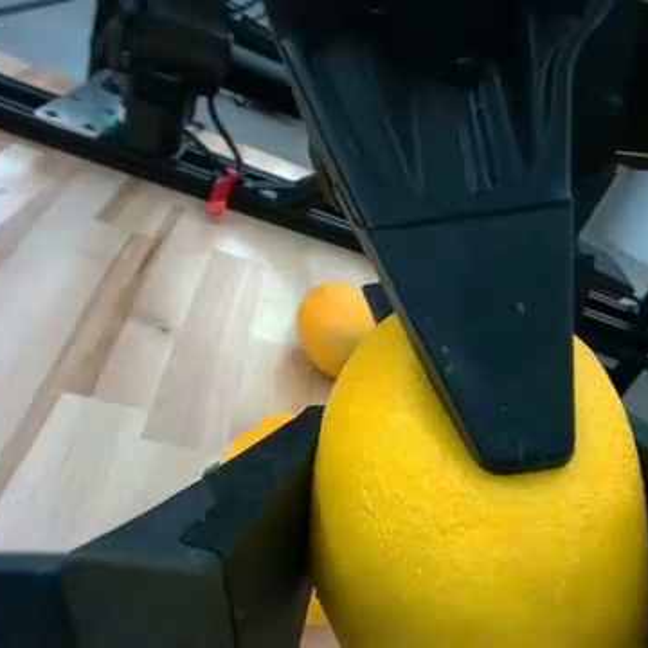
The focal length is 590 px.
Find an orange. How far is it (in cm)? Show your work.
Pixel: (332, 321)
Edges: (306, 355), (357, 288)
Size in pixels = √((357 − 306)² + (355 − 288)²) = 84 px
Real size ≈ 5.8 cm
Distance from the camera = focal length × real size ÷ size in pixels = 590 × 5.8 ÷ 84 = 40.7 cm
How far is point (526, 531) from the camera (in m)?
0.068
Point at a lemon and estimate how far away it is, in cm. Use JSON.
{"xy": [472, 558], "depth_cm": 6.7}
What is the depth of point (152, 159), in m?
0.520
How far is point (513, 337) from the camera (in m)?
0.074
